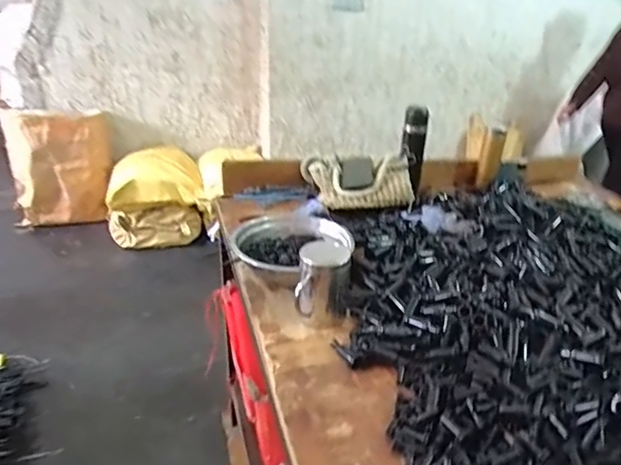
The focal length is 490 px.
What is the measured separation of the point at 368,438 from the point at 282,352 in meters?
0.20

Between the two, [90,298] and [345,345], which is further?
[90,298]

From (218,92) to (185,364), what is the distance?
64.16 inches

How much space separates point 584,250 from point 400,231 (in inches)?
14.74

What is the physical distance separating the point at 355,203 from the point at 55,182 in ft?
6.66

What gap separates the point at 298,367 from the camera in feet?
2.30

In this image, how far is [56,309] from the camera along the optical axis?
78.51 inches

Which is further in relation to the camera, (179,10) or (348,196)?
(179,10)

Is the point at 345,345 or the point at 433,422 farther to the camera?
the point at 345,345

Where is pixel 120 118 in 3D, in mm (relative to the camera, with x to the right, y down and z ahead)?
(-887, -539, 2568)

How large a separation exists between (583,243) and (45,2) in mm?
2343

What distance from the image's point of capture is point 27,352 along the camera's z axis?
184.7 cm

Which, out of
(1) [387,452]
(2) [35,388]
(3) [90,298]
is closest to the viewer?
(1) [387,452]

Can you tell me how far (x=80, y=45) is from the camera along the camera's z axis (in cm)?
240.8

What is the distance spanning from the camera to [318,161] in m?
1.22

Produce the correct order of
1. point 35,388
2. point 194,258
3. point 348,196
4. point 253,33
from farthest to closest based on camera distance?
point 253,33, point 194,258, point 35,388, point 348,196

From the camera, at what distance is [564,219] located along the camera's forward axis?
98.3 centimetres

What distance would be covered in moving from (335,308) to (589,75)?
84.62 inches

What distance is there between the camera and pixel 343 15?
246.5cm

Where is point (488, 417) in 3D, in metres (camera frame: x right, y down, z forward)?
(0.216, 0.225, 0.553)

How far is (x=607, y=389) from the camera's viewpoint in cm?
53.8

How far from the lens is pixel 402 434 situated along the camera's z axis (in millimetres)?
575

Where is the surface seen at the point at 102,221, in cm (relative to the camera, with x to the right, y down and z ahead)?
(-97.4, -4.2, 255.5)
